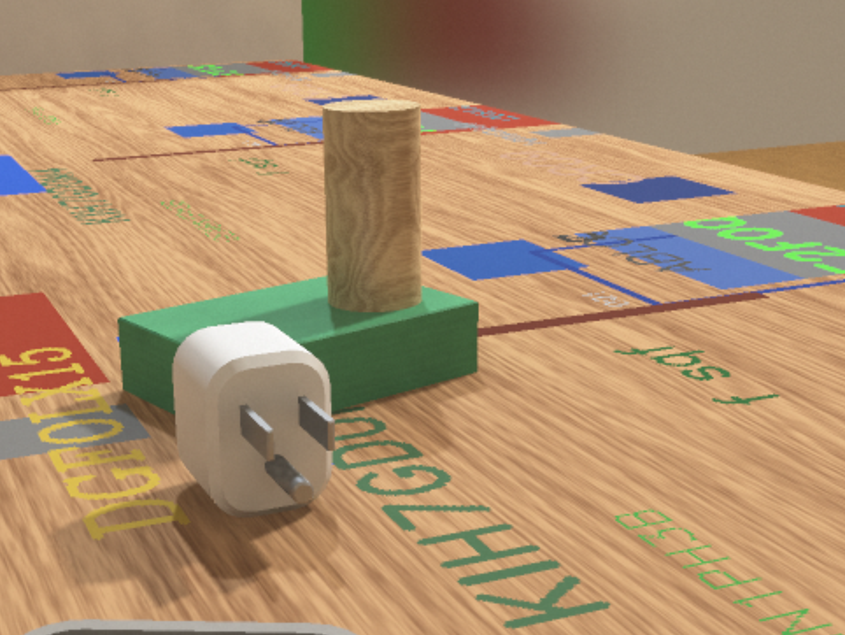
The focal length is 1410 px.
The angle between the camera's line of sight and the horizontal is 15 deg.
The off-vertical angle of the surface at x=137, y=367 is 0 deg.
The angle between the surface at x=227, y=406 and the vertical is 0 deg.
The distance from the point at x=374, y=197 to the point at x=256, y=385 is 9.5 cm.
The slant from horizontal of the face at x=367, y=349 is 90 deg.
